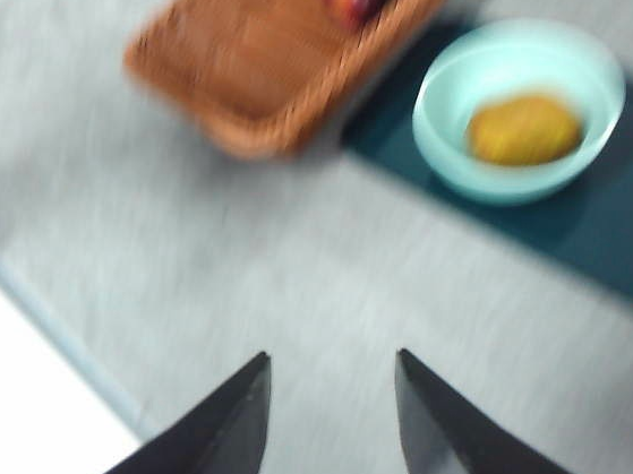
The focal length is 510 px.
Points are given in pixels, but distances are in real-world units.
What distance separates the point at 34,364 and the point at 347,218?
264 millimetres

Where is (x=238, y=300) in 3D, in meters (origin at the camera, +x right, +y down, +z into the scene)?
(-0.057, 0.046, 0.374)

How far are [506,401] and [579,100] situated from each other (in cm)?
19.4

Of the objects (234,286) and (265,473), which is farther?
(234,286)

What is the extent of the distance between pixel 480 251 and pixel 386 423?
12.9 centimetres

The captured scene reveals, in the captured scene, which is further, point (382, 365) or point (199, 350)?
point (199, 350)

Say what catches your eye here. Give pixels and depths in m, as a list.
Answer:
- golden oval fruit [522,131]: 0.319 m
- mint-green bowl [447,98]: 0.357 m

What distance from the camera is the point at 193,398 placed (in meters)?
0.351

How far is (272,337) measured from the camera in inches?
13.94

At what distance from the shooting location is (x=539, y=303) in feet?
1.041

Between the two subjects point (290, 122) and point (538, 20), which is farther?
point (538, 20)

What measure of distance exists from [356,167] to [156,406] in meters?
0.226

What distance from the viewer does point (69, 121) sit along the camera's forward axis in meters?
0.505

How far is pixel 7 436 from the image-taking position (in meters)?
0.378

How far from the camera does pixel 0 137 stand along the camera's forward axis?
0.521 metres

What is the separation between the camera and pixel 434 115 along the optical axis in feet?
1.148

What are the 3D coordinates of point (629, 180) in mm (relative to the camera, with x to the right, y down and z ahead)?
(206, -37, 334)

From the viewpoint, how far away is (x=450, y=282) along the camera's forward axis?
33.8cm
